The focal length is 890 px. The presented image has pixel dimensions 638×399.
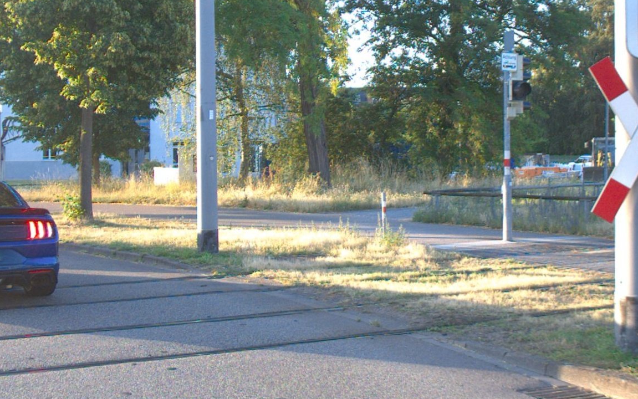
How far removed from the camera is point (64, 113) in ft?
108

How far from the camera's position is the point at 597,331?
26.1 ft

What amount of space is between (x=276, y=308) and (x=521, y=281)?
351 centimetres

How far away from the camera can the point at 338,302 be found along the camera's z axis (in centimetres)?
990

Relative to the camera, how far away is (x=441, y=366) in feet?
22.7

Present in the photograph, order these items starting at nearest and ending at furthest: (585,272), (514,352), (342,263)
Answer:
1. (514,352)
2. (585,272)
3. (342,263)

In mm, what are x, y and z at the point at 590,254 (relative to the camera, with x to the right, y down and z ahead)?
(4434, 856, 14757)

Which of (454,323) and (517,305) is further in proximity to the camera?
(517,305)

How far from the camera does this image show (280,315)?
365 inches

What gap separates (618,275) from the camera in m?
12.3

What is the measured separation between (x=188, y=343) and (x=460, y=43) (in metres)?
25.7

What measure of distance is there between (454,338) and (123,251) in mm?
8340

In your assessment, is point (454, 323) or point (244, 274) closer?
point (454, 323)

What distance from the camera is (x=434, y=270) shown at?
12.8 metres

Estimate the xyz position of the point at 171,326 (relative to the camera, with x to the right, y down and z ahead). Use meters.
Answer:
(-1.39, 1.14, 8.47)

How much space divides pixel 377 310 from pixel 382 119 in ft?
94.7

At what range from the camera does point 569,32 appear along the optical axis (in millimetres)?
33966

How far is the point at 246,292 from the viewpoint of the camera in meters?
10.6

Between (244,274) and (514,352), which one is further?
(244,274)

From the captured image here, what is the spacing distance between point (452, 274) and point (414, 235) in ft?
18.9

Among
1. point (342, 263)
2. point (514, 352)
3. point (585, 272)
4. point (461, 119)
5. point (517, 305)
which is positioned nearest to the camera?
point (514, 352)

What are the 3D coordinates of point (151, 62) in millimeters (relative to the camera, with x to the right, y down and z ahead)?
(-3633, -2816, 19189)

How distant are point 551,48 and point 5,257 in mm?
28096
